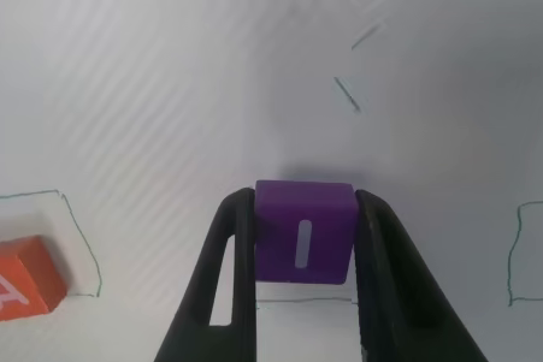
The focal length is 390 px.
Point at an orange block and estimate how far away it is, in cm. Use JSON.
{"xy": [7, 277], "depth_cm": 15.0}
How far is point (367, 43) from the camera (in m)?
0.127
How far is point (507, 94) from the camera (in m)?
0.134
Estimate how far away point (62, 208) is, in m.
0.154
